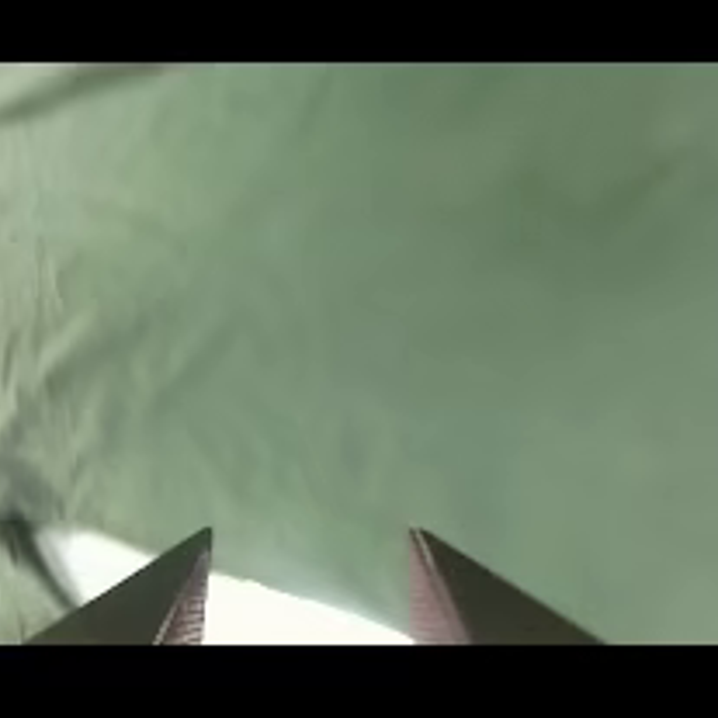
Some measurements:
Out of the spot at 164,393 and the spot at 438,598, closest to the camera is the spot at 438,598.
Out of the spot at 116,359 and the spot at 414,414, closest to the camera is the spot at 414,414.
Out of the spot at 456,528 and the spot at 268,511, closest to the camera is the spot at 456,528.
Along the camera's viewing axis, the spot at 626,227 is 8.6 inches out.
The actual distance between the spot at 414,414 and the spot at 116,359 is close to 6.9 inches.
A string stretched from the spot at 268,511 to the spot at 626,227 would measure 7.4 inches.
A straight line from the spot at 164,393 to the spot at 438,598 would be 9.0 inches long.
